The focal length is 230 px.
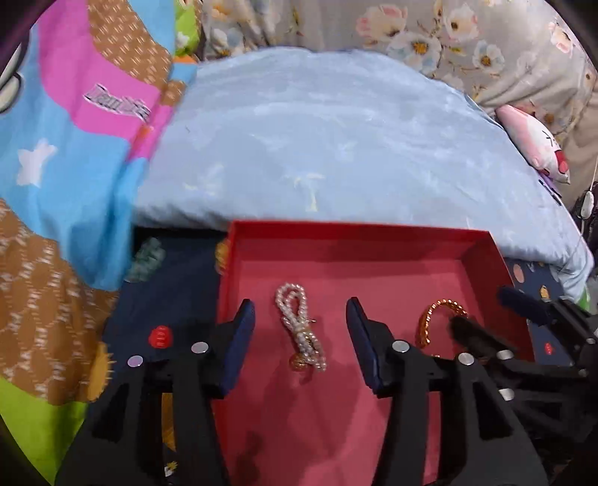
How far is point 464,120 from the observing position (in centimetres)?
50.1

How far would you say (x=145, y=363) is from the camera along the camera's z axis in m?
0.062

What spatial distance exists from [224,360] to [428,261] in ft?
0.655

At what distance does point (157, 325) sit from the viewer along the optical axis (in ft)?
0.478

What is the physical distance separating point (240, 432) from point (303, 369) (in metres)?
0.064

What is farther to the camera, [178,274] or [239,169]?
[239,169]

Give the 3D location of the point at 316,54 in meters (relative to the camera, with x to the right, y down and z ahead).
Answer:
(0.059, -0.661, 0.603)

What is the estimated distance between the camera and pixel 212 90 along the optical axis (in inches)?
13.00

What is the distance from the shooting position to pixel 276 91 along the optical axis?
0.337 metres

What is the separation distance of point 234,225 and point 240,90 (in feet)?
1.057

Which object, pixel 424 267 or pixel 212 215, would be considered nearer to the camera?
pixel 212 215

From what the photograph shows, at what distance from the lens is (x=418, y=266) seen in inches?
7.68

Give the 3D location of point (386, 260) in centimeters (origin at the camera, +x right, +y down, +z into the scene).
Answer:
(7.6, 1.5, 19.0)

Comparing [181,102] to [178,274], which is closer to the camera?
[178,274]

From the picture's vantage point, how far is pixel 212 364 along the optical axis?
68 mm

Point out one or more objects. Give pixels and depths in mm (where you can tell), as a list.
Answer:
- looped pearl bracelet [301, 329]
- bright cartoon-print quilt [67, 149]
- pale blue blanket [336, 138]: 255 mm
- gold open bangle [435, 321]
- shallow red box [351, 233]: 164 mm

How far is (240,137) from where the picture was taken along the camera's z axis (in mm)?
230

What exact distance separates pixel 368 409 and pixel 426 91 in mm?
859
